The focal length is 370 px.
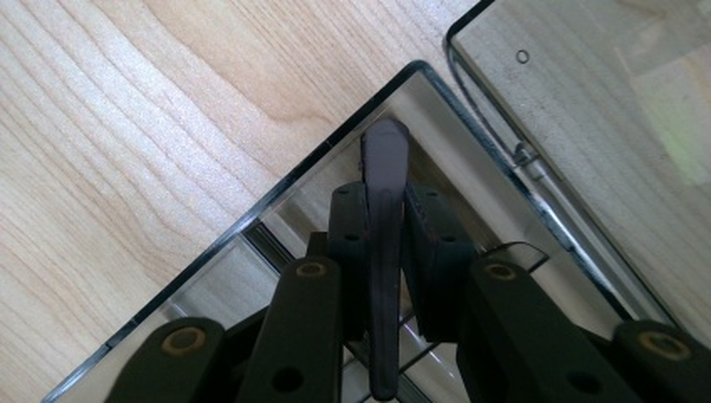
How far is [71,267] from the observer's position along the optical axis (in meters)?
0.131

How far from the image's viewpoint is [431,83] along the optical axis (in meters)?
0.115

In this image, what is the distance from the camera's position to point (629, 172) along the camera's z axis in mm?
119

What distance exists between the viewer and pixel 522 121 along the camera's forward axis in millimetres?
117

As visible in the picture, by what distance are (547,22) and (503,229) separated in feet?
0.216

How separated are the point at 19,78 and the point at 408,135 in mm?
130

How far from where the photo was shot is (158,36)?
4.56 inches

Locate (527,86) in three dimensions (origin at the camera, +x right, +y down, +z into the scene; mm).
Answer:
(55, -36, 115)

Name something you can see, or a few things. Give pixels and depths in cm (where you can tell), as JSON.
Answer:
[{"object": "dark spoon", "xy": [383, 209], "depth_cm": 9.6}, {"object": "see-through lid", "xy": [589, 126]}]

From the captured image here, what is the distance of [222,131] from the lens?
0.395 feet

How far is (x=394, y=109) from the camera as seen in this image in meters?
0.116

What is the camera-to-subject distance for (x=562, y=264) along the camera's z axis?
0.407 feet

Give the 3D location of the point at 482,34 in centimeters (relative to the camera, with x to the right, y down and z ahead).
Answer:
(4.0, -5.2, 11.3)

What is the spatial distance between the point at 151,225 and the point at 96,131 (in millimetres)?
36

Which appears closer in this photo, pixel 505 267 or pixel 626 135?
pixel 505 267

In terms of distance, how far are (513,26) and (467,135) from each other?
36 mm

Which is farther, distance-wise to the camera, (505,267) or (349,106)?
(349,106)
